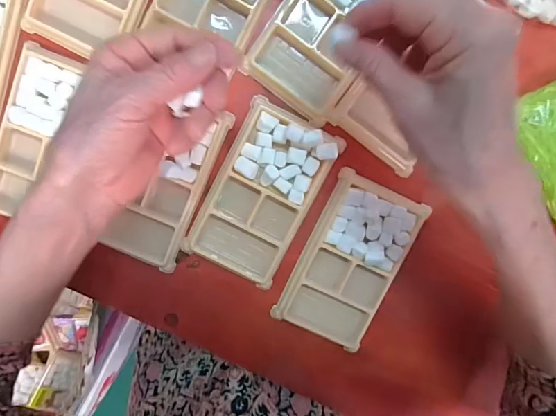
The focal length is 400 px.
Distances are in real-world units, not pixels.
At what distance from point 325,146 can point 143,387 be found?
0.317 metres

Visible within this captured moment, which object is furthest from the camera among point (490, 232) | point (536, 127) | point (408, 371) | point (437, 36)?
point (408, 371)

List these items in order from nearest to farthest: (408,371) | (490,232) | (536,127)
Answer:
1. (490,232)
2. (536,127)
3. (408,371)

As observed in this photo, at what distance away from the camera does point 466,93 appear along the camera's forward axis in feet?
0.595

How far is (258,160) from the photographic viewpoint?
31.3 centimetres

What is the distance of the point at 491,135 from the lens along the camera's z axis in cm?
18.7

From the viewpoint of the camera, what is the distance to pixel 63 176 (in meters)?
0.197

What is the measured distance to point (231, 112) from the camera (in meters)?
0.314

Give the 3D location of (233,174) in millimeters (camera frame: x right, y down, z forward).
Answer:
(-36, -26, 312)

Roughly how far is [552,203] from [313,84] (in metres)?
0.209

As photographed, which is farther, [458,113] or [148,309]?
[148,309]

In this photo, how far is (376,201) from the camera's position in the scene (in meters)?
0.317

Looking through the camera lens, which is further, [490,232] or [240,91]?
[240,91]

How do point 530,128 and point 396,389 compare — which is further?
point 396,389

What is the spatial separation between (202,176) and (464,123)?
0.192 m

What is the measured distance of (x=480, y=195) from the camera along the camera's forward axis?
19.5 centimetres

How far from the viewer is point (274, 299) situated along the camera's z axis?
33.4 centimetres

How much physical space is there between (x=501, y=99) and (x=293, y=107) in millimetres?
164

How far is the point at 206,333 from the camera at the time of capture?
1.098 feet

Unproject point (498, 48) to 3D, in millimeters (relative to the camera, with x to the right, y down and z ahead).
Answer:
(94, -69, 177)

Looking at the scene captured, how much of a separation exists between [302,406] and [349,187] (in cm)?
20.8

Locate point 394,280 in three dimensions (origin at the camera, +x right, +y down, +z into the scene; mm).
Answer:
(96, 61, 334)

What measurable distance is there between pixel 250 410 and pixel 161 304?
0.396ft
